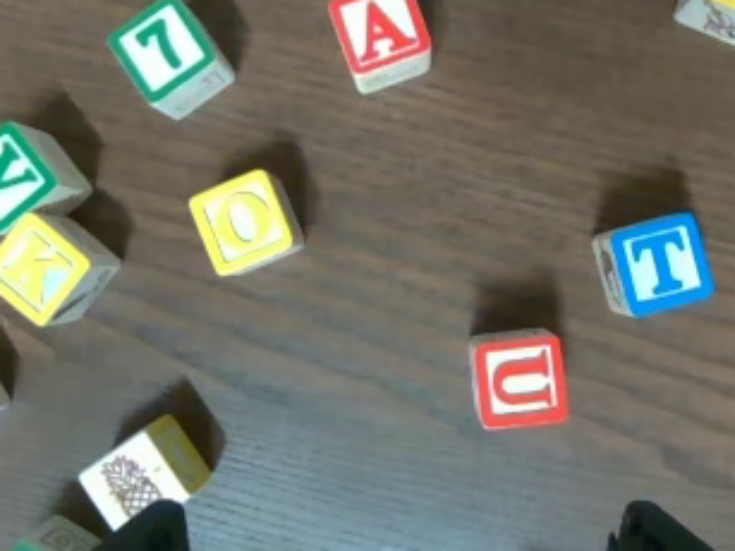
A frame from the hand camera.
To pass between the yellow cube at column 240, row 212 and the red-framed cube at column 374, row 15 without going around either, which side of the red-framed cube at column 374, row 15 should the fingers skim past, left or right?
Left
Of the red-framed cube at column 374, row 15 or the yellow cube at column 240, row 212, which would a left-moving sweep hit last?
The yellow cube
